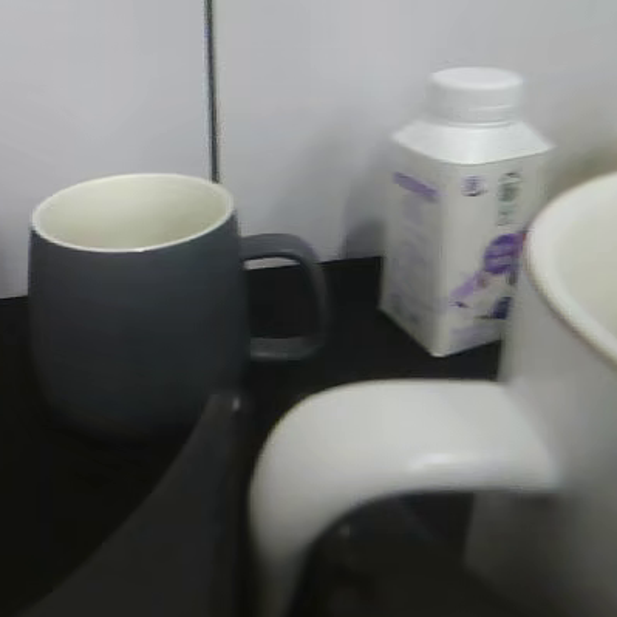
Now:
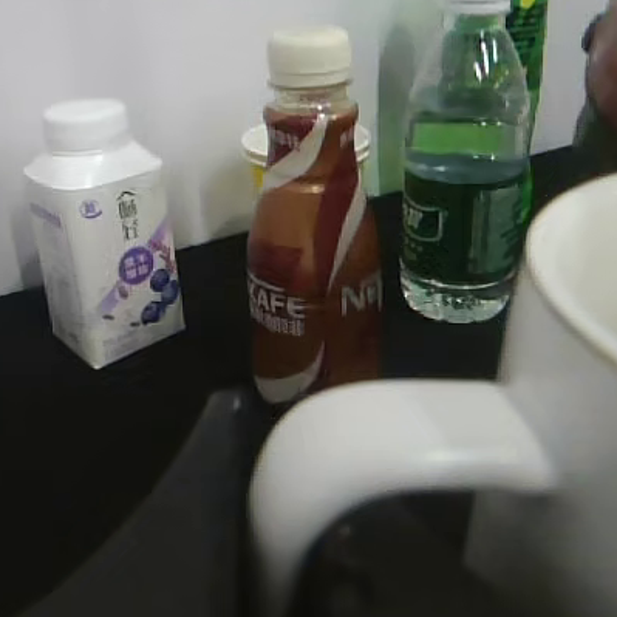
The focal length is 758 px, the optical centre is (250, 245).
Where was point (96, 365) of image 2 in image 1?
[436, 353]
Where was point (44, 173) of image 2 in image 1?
[421, 142]
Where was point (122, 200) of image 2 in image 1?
[506, 181]
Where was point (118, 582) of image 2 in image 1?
on the gripper
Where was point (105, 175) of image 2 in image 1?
[495, 152]
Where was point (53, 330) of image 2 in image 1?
[382, 306]
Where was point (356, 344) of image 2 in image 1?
out of view
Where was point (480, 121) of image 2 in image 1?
out of view
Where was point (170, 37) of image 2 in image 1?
[551, 9]
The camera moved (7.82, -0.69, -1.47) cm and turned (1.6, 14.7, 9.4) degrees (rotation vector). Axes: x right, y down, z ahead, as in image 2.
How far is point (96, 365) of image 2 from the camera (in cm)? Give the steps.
In image 1: (436, 353)
Lens distortion: small
With the camera's turn undone = (436, 353) rotated by (-1.6, -14.7, -9.4) degrees = (255, 356)
Parallax in x = 255 - 96 = 159 px
Pixels from centre = 255 - 250 = 5 px
Depth = (focal length * move right - pixels from centre * move ahead) / parallax = (758 * 7.82 - 5 * (-1.47)) / 159 = (5927.56 - (-7.35)) / 159 = 5934.91 / 159 = 37.3 cm
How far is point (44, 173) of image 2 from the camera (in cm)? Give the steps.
In image 1: (421, 142)
Lens distortion: small
With the camera's turn undone = (421, 142) rotated by (-1.6, -14.7, -9.4) degrees = (207, 155)
Parallax in x = 207 - 44 = 163 px
Pixels from centre = 207 - 250 = -43 px
Depth = (focal length * move right - pixels from centre * move ahead) / parallax = (758 * 7.82 - (-43) * (-1.47)) / 163 = (5927.56 - 63.21) / 163 = 5864.35 / 163 = 36.0 cm
